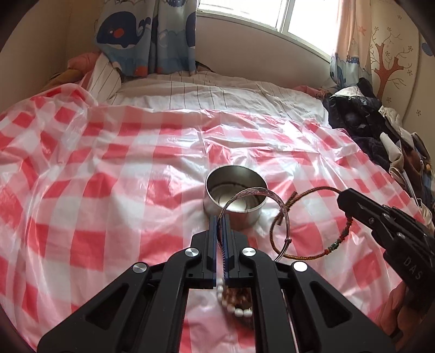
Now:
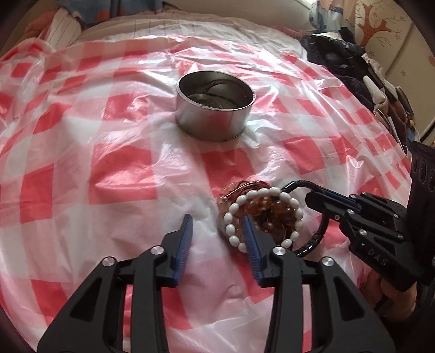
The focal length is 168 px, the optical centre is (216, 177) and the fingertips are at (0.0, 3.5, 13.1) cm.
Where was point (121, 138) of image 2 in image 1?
[161, 227]
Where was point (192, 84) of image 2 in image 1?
[219, 178]
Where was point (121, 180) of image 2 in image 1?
[161, 260]
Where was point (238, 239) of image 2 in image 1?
[234, 308]
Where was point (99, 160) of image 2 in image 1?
[146, 244]
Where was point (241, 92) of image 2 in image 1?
[259, 185]
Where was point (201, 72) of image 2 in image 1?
[225, 167]
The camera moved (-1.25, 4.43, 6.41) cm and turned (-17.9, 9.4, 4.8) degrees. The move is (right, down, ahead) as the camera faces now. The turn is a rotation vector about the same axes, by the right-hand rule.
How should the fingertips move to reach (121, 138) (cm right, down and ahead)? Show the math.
In image 1: (161, 227)
Lens distortion: too large to triangulate
Depth by eye ≈ 14.1 cm
Right of the camera ≈ -9.2 cm
Down from the camera ≈ -3.7 cm
From the fingertips = (right, down, depth) - fingertips = (-9.2, -3.7, 14.1) - (0.0, 3.5, 13.1) = (-9.2, -7.2, 1.0) cm
If I closed now, would that point be between the fingertips? no
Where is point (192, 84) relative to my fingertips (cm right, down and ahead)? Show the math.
In image 1: (219, 178)
Lens distortion: too large to triangulate
Depth by eye ≈ 20.2 cm
Right of the camera ≈ -3.2 cm
Down from the camera ≈ -12.7 cm
From the fingertips = (right, down, depth) - fingertips = (-3.2, -12.7, 20.2) - (0.0, 3.5, 13.1) = (-3.2, -16.2, 7.1) cm
If I closed now, would that point be between the fingertips? no
